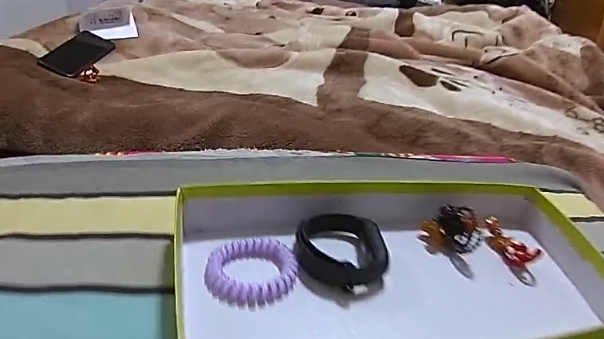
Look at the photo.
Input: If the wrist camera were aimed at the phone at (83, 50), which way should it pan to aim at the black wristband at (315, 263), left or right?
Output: right
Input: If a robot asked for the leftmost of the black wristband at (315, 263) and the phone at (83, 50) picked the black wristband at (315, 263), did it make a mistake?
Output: yes
